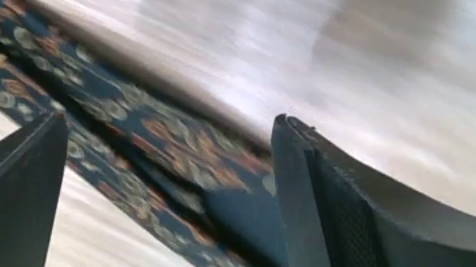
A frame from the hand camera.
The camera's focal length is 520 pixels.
The gripper's remaining advance to be level with the cloth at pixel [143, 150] is 2.9 centimeters.
Measured sideways from the fingers, the position of the cloth is 1.1 centimeters left.
